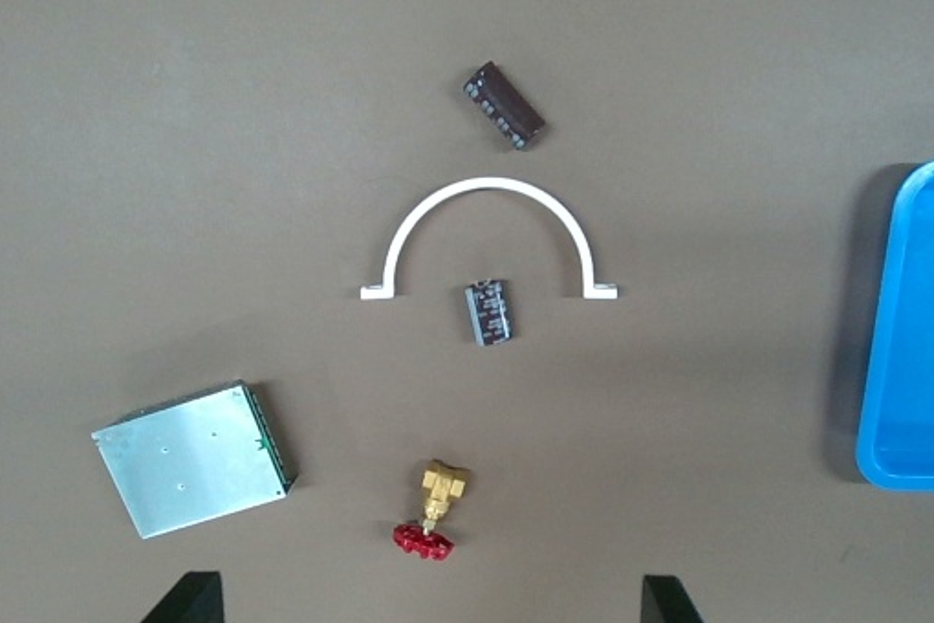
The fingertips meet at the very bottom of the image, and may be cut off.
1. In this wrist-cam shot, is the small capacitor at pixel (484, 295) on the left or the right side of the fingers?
right
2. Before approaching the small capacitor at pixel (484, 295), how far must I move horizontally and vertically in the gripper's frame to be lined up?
0.016 meters to the right / 0.066 meters up
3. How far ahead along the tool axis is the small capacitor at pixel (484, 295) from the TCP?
0.390 meters
